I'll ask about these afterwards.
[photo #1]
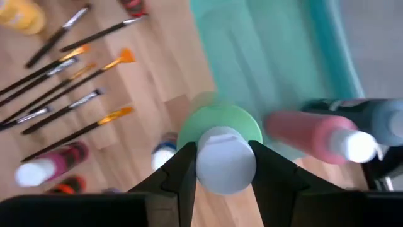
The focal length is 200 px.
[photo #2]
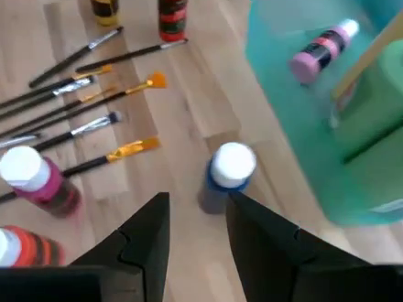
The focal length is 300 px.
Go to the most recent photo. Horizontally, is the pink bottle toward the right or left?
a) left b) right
a) left
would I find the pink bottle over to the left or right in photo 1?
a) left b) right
b) right
